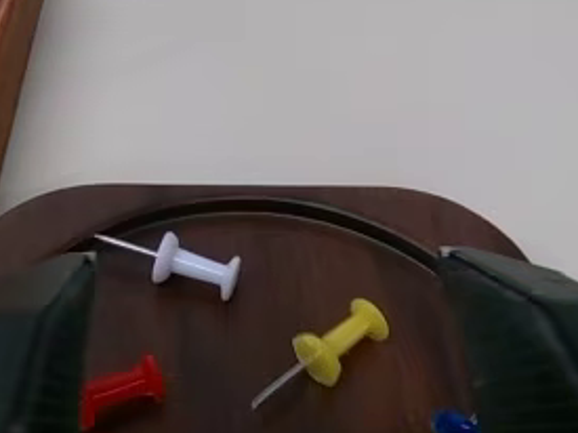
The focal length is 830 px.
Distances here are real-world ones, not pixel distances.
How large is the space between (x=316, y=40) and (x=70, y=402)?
0.378 feet

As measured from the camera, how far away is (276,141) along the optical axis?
0.160 meters

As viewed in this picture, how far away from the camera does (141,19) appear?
0.177m

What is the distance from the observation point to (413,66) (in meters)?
0.178

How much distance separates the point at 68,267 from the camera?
9.9 cm

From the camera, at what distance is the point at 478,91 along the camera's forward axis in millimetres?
175

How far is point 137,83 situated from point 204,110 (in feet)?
0.050

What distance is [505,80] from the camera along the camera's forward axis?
0.178m

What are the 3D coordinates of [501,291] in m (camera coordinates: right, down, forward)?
(0.022, 0.008, 0.088)

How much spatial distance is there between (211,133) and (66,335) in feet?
0.265

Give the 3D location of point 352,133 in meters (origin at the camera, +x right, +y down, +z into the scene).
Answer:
(0.012, -0.016, 0.164)

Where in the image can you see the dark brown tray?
[217, 217]

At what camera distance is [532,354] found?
0.258ft

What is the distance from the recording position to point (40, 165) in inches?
5.83
